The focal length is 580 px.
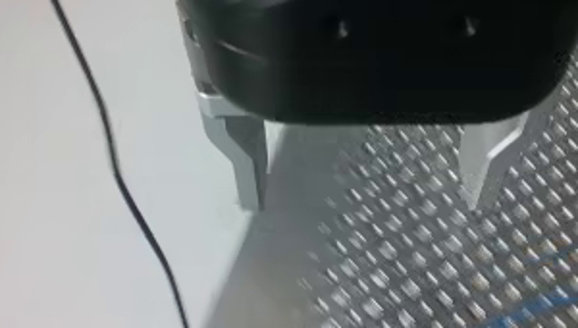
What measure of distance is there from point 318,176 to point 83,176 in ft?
0.510

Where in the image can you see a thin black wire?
(116,166)

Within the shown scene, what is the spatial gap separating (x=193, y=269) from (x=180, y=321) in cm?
3.3

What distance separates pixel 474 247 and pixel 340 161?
0.354 ft

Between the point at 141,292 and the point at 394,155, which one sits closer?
the point at 141,292

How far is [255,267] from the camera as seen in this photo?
0.364 metres

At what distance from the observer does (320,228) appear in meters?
0.380

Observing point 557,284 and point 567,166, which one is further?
point 567,166

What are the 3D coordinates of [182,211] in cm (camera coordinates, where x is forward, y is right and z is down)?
(38.3, -6.9, 3.1)

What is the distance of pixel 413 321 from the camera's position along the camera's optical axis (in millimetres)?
349

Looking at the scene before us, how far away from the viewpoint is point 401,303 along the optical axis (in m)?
0.355

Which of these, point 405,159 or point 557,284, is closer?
point 557,284

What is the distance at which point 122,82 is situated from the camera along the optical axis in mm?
438

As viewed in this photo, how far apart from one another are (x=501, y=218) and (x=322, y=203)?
0.401ft

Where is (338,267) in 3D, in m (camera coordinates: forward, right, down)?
(0.366, 0.031, 0.065)

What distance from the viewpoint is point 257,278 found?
0.360 m

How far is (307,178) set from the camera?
39.9 cm

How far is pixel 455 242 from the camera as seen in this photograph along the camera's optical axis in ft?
1.243
